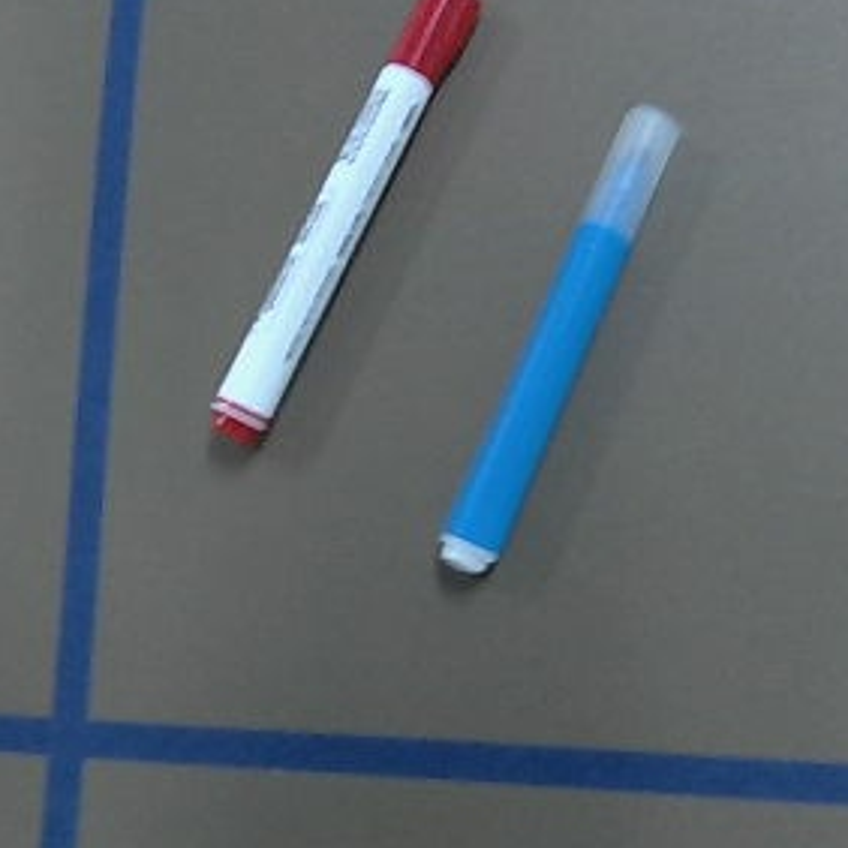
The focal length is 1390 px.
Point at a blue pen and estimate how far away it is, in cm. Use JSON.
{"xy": [500, 473], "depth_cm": 35.7}
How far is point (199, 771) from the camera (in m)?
0.363
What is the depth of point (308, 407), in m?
0.380
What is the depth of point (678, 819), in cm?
34.1
